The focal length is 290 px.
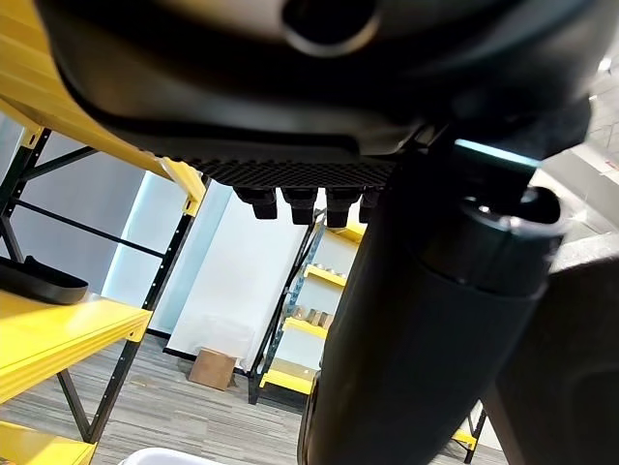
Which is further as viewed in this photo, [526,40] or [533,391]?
[533,391]

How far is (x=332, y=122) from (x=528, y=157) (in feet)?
0.138

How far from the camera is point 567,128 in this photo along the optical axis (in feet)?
0.195

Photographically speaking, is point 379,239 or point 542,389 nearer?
point 379,239

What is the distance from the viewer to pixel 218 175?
0.086 metres

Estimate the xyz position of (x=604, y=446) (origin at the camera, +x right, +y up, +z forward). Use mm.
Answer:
(113, -80, 114)

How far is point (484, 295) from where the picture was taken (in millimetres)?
61

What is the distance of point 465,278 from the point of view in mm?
61

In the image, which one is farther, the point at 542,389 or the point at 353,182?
the point at 542,389

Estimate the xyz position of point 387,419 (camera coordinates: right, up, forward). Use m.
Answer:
(0.016, -0.044, 0.075)

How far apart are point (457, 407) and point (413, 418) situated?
1.2 cm

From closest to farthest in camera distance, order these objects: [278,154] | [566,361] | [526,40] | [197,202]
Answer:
[526,40]
[278,154]
[566,361]
[197,202]

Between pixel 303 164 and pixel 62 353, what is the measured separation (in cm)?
62.8

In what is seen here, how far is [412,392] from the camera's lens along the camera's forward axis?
7.2cm

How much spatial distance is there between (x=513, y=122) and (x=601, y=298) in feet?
0.319

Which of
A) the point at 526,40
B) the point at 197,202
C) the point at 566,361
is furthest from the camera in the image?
the point at 197,202

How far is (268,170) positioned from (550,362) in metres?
0.136

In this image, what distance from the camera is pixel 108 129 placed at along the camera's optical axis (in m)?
0.059

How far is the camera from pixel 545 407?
12.4cm

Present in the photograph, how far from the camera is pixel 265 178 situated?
8.8 centimetres

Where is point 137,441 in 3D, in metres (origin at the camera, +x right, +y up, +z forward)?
(-0.757, -0.785, 1.175)

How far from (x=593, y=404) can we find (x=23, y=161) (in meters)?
1.097

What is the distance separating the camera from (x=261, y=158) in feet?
0.226
